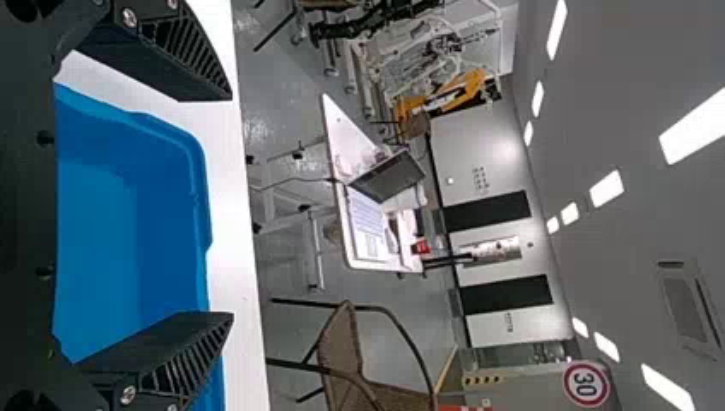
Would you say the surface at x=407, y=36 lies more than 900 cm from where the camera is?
no
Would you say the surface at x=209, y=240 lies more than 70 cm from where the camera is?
no
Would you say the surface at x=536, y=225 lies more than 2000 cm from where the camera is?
no
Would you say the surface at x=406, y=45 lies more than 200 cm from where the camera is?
yes
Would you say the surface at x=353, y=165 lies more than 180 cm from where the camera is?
no
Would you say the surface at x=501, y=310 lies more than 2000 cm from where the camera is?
no
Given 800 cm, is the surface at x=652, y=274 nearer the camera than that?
yes
